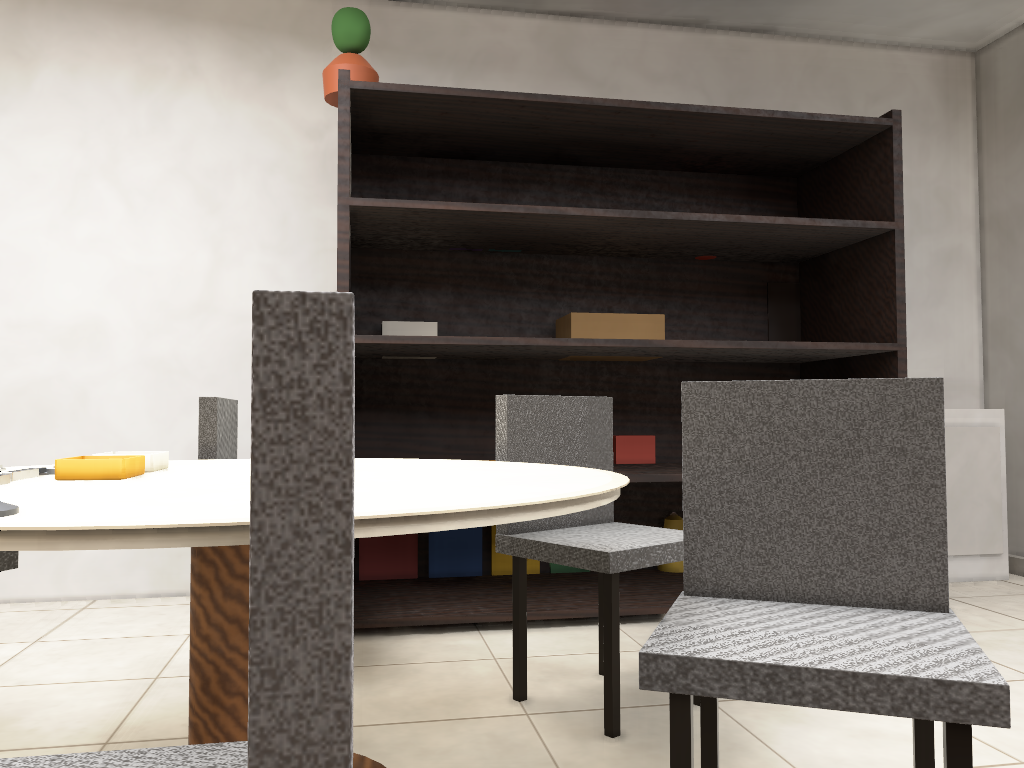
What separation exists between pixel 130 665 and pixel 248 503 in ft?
7.319

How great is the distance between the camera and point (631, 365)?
462.4 centimetres

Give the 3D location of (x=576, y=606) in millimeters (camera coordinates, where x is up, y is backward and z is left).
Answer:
(-981, -3675, -284)

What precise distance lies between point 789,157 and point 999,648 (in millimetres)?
2592

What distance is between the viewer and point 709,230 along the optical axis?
3.991 meters

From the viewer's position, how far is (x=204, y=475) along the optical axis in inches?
74.95

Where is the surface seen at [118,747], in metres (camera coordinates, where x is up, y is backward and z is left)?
(-1.002, -2.299, 1.085)

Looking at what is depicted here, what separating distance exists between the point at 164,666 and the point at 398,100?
97.73 inches

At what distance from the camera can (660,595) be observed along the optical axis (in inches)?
153.48

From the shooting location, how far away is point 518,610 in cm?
266.9

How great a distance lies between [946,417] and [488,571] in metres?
2.654

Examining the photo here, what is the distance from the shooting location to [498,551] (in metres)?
2.685

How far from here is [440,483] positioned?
5.406 feet

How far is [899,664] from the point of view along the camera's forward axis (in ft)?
4.130

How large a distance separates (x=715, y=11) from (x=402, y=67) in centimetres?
179.5

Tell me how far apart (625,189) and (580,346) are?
1388 mm

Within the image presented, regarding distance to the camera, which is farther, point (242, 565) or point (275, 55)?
point (275, 55)

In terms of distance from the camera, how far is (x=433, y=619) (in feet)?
11.470

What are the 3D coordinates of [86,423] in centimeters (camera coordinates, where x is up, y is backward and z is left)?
(-19.9, -420.8, 214.7)

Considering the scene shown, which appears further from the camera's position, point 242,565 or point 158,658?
point 158,658

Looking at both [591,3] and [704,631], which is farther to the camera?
[591,3]

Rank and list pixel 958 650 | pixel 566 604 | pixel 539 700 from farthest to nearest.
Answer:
pixel 566 604 > pixel 539 700 > pixel 958 650

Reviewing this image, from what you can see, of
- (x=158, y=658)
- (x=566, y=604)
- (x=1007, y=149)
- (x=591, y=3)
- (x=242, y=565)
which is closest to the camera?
(x=242, y=565)
